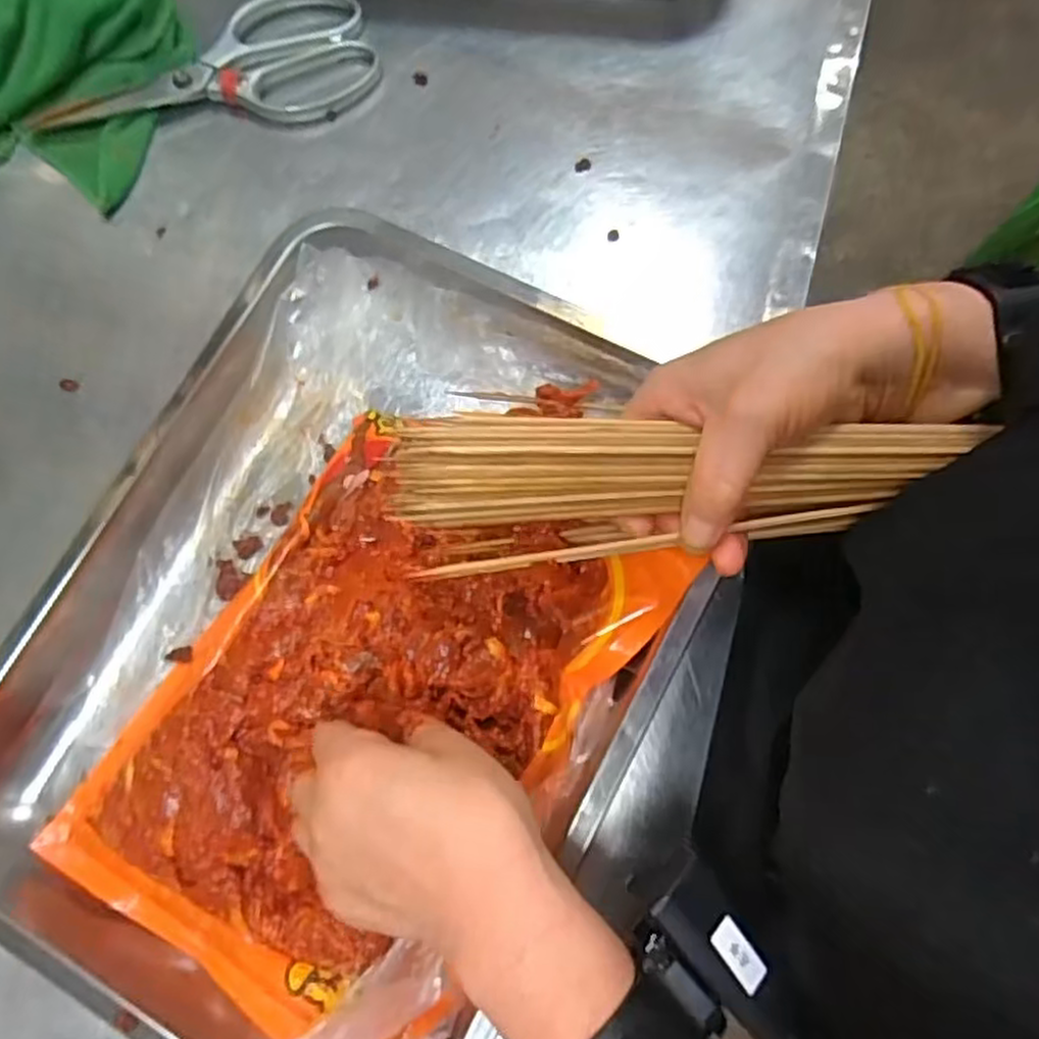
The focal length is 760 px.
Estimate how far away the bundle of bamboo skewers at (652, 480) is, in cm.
30.4
